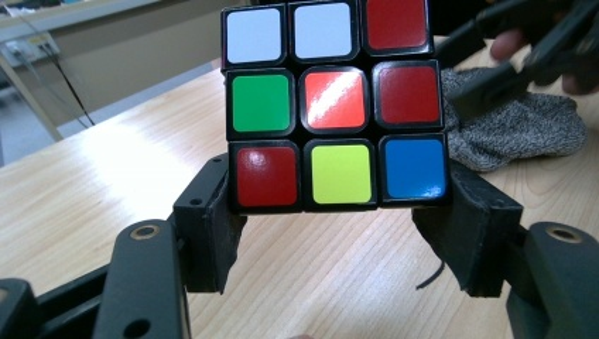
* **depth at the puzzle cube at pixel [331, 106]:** 8.4 cm
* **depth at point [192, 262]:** 7.6 cm
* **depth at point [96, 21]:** 126.3 cm
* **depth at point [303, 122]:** 8.5 cm
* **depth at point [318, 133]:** 8.4 cm
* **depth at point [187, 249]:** 7.4 cm
